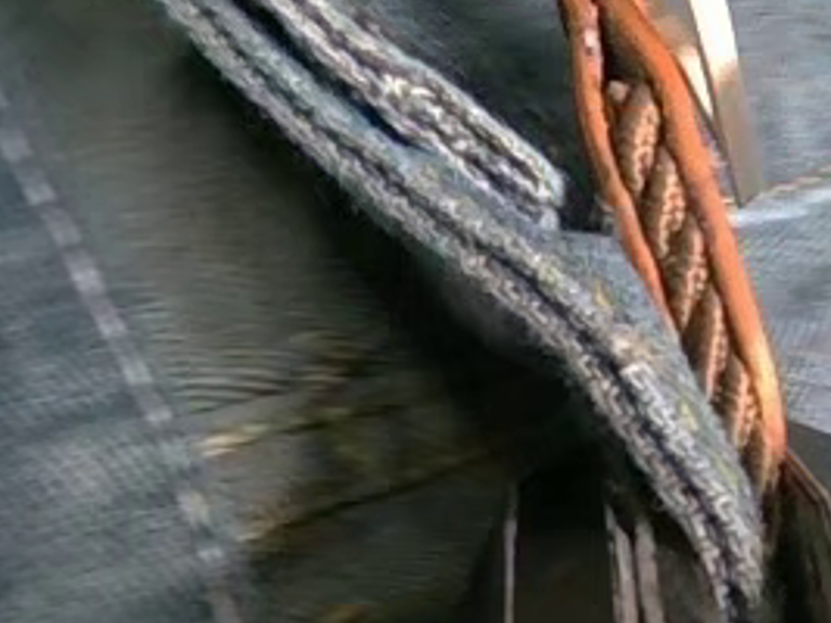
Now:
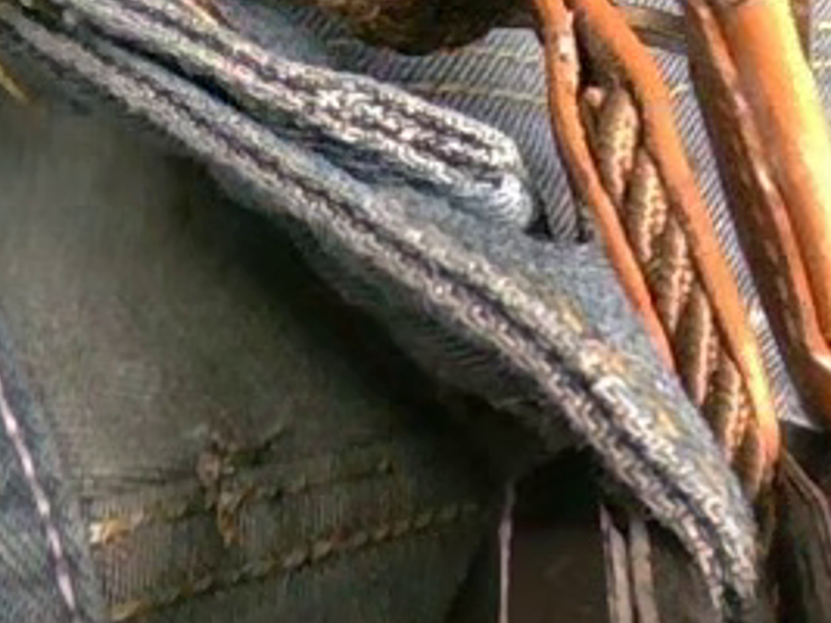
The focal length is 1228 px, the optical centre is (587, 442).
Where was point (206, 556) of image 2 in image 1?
[329, 470]
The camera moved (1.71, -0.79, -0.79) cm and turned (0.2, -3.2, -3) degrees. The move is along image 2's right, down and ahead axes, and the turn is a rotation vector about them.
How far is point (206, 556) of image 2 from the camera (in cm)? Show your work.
Same point in image 1: (329, 470)
Lens distortion: small
Without the rotation = (329, 470) rotated by (-0.2, 3.2, 3) degrees = (399, 462)
Disparity in x = 399 − 206 = 193 px
Pixels from centre = 399 − 587 = -188 px
Depth = (focal length × move right − pixels from centre × move ahead) ÷ disparity = (1228 × 1.71 − (-188) × (-0.79)) ÷ 193 = (2099.88 − 148.52) ÷ 193 = 1951.36 ÷ 193 = 10.1 cm
